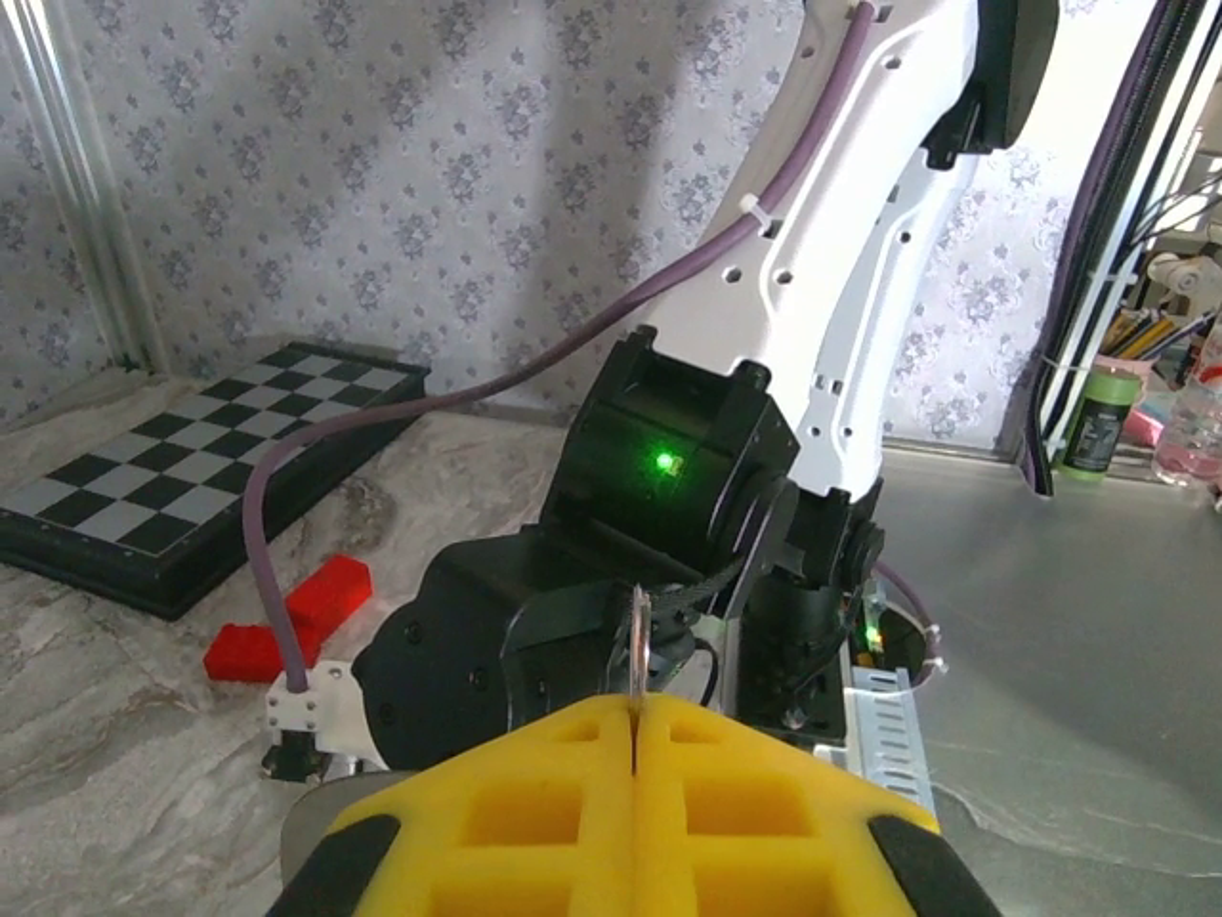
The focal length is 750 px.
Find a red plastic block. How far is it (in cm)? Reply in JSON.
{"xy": [337, 591], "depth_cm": 52.2}
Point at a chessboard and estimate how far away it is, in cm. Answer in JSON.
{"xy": [134, 524], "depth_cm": 54.8}
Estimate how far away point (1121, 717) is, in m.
0.502
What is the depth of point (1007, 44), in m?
0.298
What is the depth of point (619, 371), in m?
0.281
